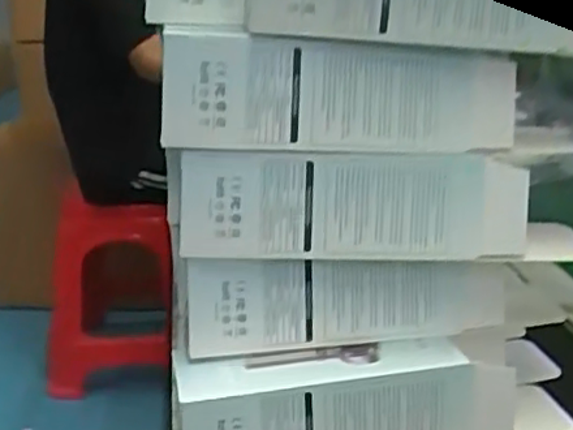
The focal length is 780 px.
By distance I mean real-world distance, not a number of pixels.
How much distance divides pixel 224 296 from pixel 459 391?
14.3 cm

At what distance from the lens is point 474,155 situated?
426 mm

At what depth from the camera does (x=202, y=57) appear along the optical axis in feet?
1.32

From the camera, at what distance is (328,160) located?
421mm

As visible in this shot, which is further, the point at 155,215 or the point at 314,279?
the point at 155,215

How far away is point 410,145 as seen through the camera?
42.4 centimetres

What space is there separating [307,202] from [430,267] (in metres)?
0.08

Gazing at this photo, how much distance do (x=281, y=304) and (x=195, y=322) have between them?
4.9cm

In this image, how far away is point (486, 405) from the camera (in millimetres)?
446

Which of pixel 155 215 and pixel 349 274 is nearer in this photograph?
pixel 349 274

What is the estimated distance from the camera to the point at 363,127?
41.2cm

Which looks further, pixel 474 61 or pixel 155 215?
pixel 155 215

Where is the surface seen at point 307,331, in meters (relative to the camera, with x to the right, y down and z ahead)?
(0.012, 0.067, 0.449)

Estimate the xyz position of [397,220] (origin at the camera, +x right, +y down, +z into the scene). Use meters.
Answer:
(0.061, 0.003, 0.429)

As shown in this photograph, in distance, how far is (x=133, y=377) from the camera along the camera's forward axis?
6.033ft

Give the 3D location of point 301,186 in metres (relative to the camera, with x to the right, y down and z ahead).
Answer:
(0.008, -0.015, 0.423)

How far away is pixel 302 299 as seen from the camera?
17.42 inches

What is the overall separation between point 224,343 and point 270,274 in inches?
1.88

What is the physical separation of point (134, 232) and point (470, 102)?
156.1 cm

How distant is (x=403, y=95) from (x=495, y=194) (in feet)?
0.24

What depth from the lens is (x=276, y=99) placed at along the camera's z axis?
15.60 inches
